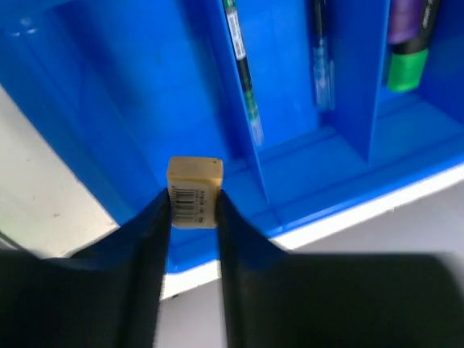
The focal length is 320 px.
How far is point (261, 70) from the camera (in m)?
0.231
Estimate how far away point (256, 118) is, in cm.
24.8
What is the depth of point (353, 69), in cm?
20.8
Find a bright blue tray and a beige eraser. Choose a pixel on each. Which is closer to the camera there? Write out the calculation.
Bright blue tray: pixel (70, 66), depth: about 16.9 cm
Beige eraser: pixel (195, 172), depth: about 13.2 cm
Depths: 13.2 < 16.9
Closer: beige eraser
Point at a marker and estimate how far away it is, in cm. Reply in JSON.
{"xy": [409, 34], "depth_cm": 21.2}
